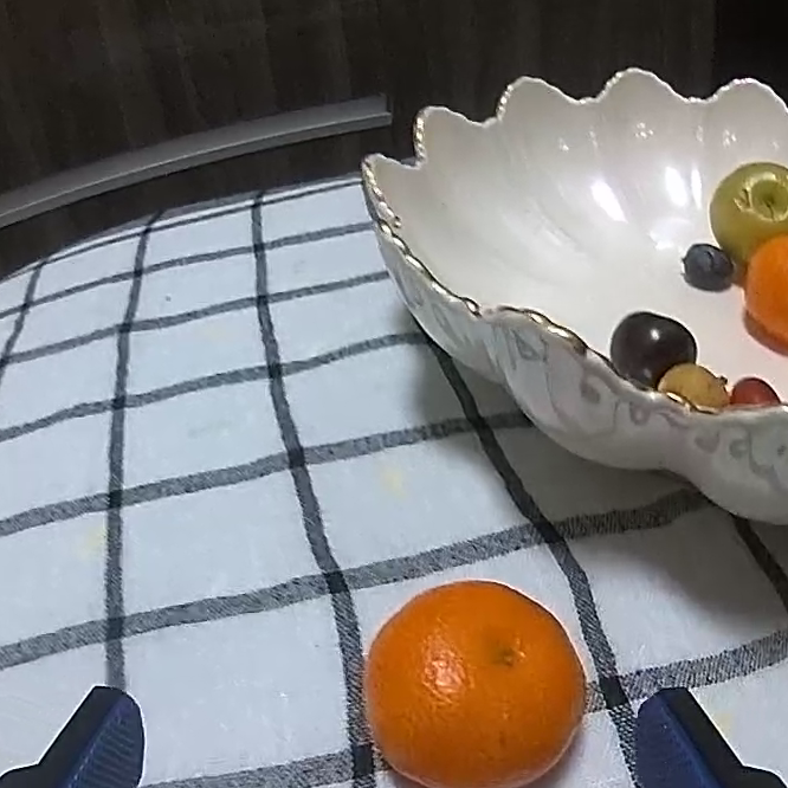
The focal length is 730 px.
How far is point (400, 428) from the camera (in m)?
0.24
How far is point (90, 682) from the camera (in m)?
0.18
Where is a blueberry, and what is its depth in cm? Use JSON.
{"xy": [708, 264], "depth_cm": 26.3}
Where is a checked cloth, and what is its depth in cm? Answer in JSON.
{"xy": [175, 462], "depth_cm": 23.6}
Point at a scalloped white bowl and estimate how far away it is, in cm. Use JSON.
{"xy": [544, 221], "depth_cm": 29.8}
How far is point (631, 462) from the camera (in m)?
0.17
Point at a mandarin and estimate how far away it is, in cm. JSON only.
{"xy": [471, 676], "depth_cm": 13.4}
